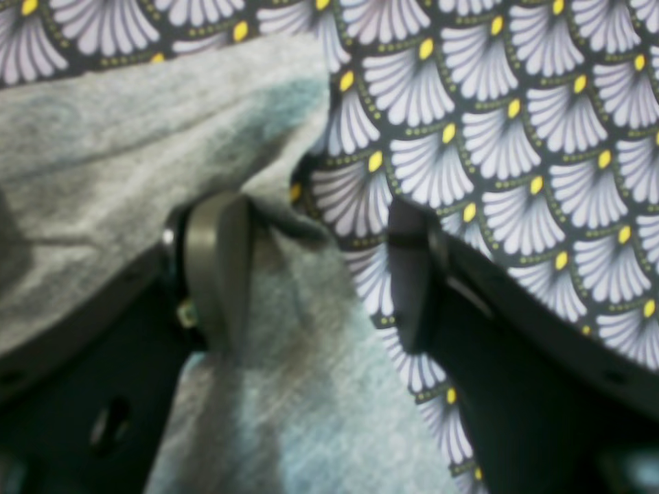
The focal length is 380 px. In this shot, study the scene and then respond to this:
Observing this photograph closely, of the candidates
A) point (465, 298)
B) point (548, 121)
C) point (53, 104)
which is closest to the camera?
point (465, 298)

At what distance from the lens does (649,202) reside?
0.140m

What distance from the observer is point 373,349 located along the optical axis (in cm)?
12.1

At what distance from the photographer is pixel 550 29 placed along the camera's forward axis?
0.131 metres

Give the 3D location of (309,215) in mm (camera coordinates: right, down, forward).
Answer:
(-6, -10, 117)

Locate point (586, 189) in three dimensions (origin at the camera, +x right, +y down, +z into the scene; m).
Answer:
(0.091, -0.020, 0.136)

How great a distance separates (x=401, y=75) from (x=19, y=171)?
11.6 centimetres

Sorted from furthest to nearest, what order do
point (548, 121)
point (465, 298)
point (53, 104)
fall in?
1. point (548, 121)
2. point (53, 104)
3. point (465, 298)

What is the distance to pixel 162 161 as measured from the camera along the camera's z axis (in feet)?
0.356

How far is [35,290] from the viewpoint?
10.6 cm

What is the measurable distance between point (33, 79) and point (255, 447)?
12.4cm

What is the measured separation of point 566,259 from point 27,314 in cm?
17.5

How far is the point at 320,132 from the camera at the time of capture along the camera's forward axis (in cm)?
11.5

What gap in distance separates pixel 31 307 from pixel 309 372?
0.084 meters

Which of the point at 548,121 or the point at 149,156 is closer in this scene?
the point at 149,156

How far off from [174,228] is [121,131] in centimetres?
4.8

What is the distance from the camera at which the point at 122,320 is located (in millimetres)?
67

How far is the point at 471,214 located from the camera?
0.419ft

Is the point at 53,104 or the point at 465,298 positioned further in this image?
the point at 53,104

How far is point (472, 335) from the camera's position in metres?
0.077

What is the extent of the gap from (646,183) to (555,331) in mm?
114

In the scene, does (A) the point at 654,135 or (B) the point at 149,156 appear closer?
(B) the point at 149,156

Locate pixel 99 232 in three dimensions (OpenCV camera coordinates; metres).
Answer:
(-0.067, -0.004, 0.107)
